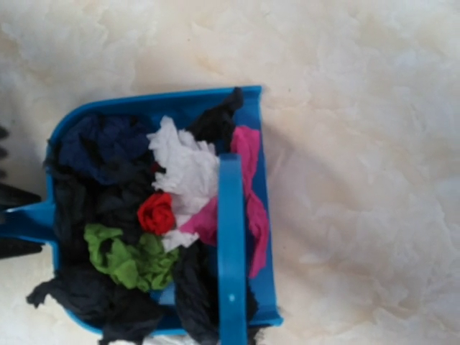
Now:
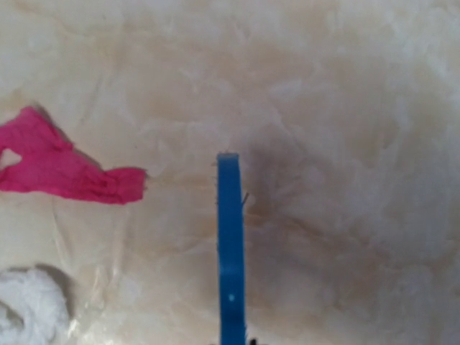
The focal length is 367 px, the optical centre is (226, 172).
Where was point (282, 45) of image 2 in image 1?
[453, 141]
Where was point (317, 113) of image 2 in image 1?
out of view
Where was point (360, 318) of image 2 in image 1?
out of view
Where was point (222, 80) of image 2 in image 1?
[397, 172]
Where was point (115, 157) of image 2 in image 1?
[287, 238]
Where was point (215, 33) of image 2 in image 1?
[396, 122]
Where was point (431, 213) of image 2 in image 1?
out of view
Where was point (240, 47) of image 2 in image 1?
[416, 140]
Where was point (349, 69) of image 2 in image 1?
out of view
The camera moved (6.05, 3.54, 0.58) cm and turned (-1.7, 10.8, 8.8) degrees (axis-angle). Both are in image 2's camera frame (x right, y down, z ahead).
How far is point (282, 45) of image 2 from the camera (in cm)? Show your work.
In image 1: (453, 141)
Lens distortion: too large to triangulate
Depth by eye ≈ 22.1 cm
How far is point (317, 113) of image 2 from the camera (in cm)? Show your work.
In image 1: out of view, so can't triangulate
Depth by eye ≈ 22.3 cm
